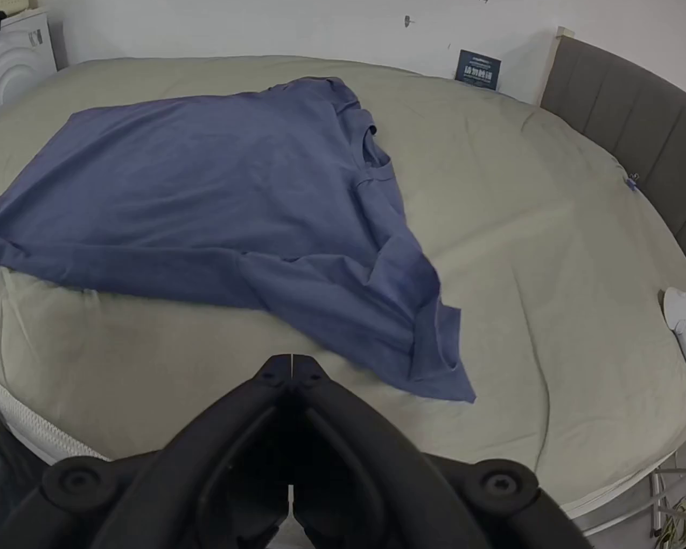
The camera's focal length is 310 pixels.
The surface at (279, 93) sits 49.4 cm from the camera.
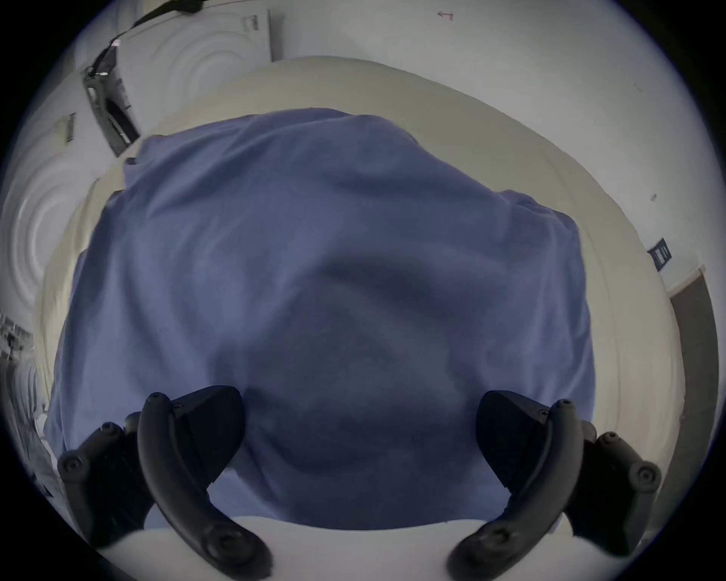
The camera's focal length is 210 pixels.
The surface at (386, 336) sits 8.9 cm from the camera.
